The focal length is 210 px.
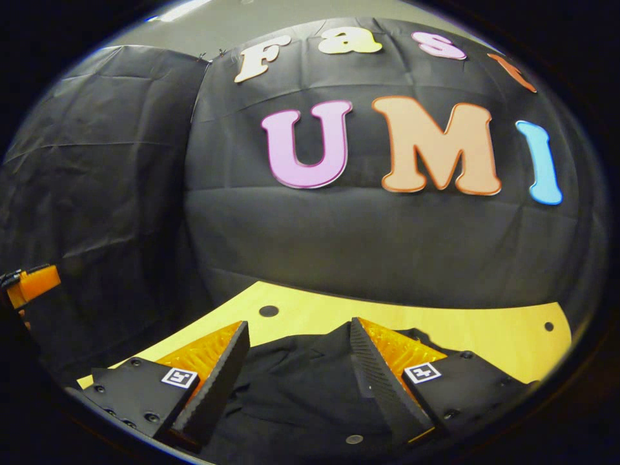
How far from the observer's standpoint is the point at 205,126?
29.55 inches

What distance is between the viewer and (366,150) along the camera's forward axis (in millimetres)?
550

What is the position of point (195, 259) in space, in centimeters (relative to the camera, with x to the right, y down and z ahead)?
(-56.1, 14.2, 92.8)

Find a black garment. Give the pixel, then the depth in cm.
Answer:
(299, 388), 25.6 cm

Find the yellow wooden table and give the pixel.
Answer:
(467, 329)

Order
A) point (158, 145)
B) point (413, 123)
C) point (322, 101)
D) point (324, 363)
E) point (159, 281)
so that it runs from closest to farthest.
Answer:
point (324, 363), point (413, 123), point (322, 101), point (158, 145), point (159, 281)

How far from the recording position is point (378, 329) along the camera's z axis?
119 millimetres

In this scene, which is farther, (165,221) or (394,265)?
(165,221)

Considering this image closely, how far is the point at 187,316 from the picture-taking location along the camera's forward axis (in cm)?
87.6

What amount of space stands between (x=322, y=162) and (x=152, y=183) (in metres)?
0.67

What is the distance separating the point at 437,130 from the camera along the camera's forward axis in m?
0.45

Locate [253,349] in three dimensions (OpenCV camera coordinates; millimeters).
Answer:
(-110, 262, 354)

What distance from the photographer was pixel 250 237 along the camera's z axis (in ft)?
2.50

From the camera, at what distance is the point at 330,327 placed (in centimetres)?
45.7

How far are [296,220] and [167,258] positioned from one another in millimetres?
638

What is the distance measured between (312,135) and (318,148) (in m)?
0.06

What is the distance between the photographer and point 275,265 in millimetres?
744

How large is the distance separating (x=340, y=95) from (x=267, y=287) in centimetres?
75.4

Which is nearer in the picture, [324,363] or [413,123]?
[324,363]
